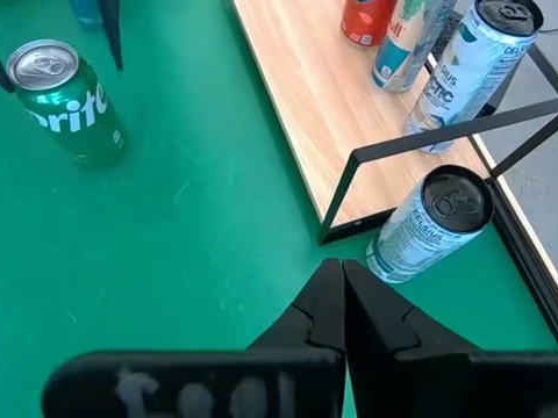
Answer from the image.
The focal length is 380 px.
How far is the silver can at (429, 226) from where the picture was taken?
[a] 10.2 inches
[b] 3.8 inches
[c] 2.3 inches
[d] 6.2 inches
[a]
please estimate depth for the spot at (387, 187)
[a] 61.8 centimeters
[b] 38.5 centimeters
[b]
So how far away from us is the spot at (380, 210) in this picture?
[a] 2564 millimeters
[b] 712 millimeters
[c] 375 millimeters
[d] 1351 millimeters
[c]
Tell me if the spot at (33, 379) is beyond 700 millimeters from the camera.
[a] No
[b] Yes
[a]
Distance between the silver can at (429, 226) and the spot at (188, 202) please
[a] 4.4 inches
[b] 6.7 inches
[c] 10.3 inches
[c]
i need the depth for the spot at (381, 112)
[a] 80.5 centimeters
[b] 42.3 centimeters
[b]
